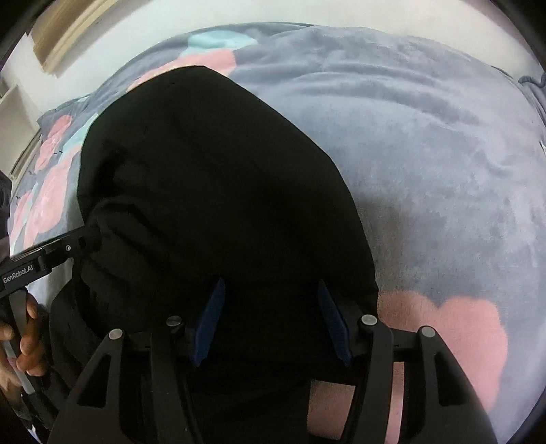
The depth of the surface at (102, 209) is 11.7 centimetres.
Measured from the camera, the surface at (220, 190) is 11.7 centimetres away.
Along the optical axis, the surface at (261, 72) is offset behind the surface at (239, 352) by 9.0 centimetres.
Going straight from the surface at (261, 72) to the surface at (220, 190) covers 17.1 centimetres.
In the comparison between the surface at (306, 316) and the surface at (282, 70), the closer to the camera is the surface at (306, 316).
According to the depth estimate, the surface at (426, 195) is 11.7 centimetres from the camera.
